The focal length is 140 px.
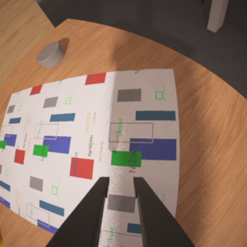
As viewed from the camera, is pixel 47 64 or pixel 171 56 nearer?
pixel 171 56

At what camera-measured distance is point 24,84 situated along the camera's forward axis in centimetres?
21.5

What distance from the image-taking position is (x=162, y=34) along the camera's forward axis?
136.2cm

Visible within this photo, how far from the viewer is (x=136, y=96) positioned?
5.88 inches

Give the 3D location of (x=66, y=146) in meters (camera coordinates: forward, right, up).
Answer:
(0.148, -0.065, -0.025)

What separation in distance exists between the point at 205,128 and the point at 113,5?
2.876m

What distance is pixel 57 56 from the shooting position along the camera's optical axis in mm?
196

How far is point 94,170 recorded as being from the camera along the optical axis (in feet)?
0.431

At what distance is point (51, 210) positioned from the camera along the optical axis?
12.5cm

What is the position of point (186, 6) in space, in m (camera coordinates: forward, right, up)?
(1.551, 1.028, 1.938)

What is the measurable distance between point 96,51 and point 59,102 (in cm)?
9.7

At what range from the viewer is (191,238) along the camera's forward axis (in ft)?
0.288

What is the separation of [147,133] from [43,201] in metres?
0.149

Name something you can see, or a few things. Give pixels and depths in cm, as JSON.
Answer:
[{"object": "cylinder", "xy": [51, 55], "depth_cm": 18.5}]

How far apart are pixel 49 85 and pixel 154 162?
0.187 metres

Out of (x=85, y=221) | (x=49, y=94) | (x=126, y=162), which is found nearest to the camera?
(x=85, y=221)

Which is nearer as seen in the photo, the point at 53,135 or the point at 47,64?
the point at 53,135

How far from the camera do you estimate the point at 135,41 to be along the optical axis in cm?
18.2
